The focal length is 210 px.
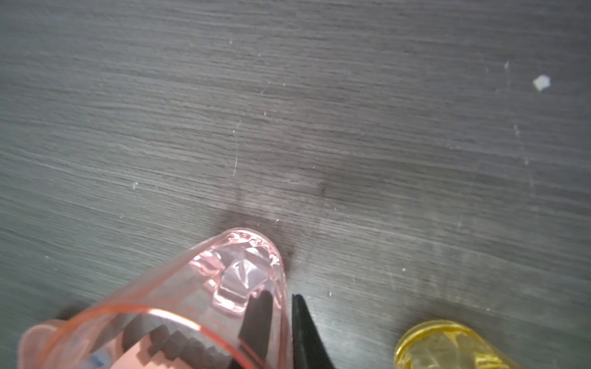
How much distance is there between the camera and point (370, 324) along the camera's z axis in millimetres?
141

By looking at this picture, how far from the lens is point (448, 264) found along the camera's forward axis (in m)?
0.129

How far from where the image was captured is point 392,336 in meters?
0.139

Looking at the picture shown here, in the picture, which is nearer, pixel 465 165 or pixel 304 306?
pixel 304 306

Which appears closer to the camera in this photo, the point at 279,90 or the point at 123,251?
the point at 279,90

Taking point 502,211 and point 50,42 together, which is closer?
point 502,211

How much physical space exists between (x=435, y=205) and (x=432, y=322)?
0.071 meters

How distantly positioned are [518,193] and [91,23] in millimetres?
298

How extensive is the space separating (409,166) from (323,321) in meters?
0.113

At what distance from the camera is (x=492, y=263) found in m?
0.125

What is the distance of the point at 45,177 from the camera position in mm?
171

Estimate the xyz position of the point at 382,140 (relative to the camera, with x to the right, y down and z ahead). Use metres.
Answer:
(0.061, -0.026, 0.127)

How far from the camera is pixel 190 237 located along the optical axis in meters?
0.155

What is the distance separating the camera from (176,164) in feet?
0.494

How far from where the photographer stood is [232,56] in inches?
5.35

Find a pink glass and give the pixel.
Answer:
(198, 307)

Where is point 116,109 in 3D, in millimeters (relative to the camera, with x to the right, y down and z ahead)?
(-123, -53, 154)

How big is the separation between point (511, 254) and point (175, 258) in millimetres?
220
